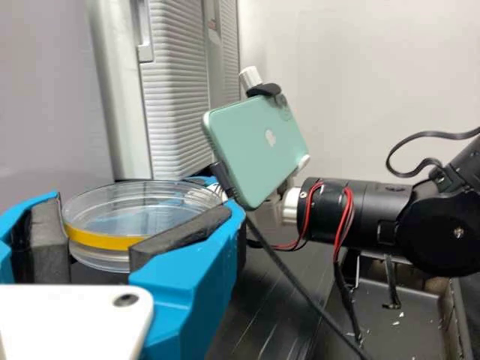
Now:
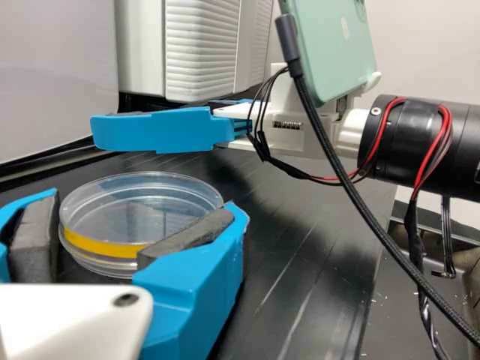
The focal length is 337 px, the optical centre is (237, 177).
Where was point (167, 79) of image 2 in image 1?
[154, 166]
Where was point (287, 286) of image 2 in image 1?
[253, 333]
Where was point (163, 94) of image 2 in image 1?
[152, 177]
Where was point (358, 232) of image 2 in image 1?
[313, 280]
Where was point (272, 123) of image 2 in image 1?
hidden
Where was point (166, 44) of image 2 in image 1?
[150, 139]
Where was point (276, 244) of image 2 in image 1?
[247, 299]
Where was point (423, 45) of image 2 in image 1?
[370, 101]
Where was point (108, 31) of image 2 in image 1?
[102, 137]
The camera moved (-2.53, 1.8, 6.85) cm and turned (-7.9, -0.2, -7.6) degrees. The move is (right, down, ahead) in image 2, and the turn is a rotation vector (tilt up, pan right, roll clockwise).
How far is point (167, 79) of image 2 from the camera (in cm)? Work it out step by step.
Match in image 1: (154, 166)
Lens distortion: small
Without the rotation = (154, 166) rotated by (7.9, 0.2, 7.6) degrees = (159, 108)
Parallax in y = 108 - 79 = 29 px
Pixels from centre = 108 - 177 = -69 px
Depth = (focal length * move down - pixels from centre * move ahead) / parallax = (337 * 1.8 - (-69) * 6.85) / 29 = (606.6 - (-472.65)) / 29 = 1079.25 / 29 = 37.2 cm
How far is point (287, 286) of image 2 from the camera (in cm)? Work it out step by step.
Match in image 1: (253, 333)
Lens distortion: small
Without the rotation = (253, 333) rotated by (7.9, 0.2, 7.6) degrees = (237, 281)
Parallax in x = 237 - 287 = -50 px
Pixels from centre = 237 - 237 = 0 px
Depth = (focal length * move right - pixels from centre * move ahead) / parallax = (337 * (-2.53) - 0 * 6.85) / (-50) = (-852.61 - 0) / (-50) = -852.61 / (-50) = 17.1 cm
